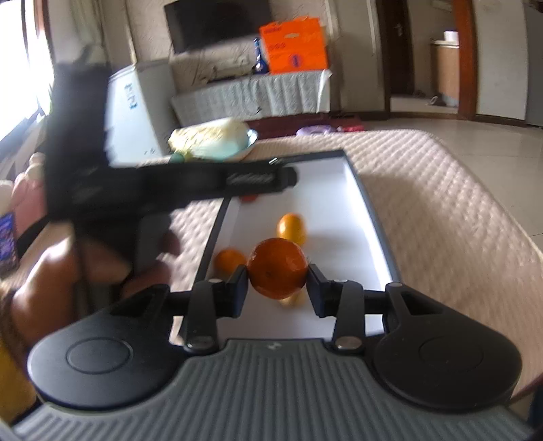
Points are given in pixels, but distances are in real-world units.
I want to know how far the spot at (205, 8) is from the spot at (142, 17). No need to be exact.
2ft
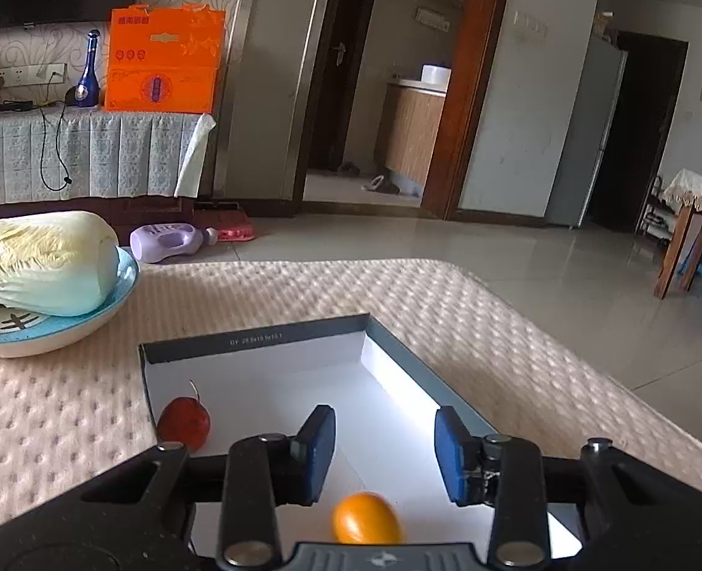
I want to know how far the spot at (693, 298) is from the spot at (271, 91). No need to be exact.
10ft
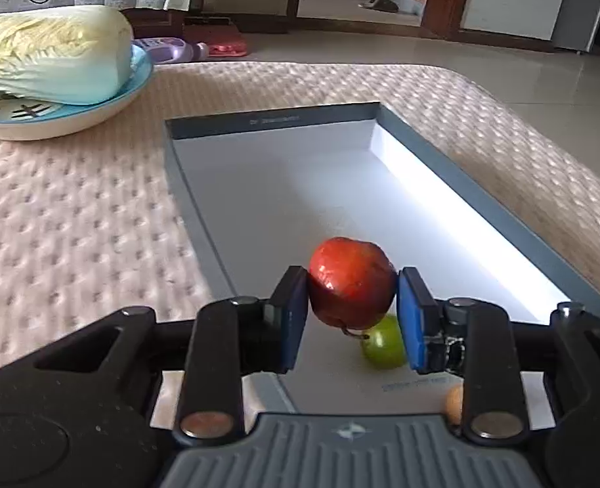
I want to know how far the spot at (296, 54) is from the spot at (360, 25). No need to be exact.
2ft
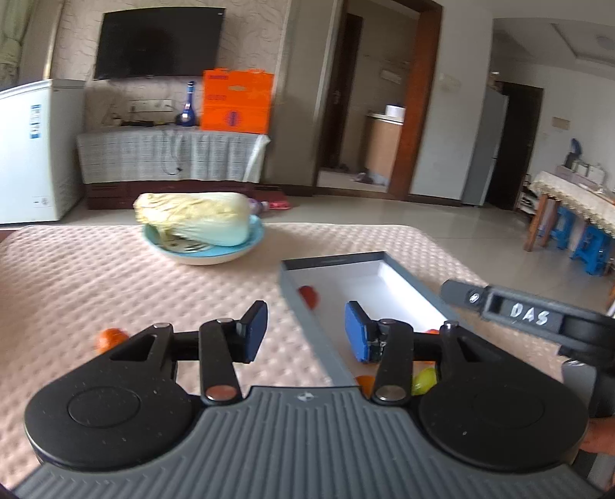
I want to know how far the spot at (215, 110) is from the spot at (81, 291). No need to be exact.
5ft
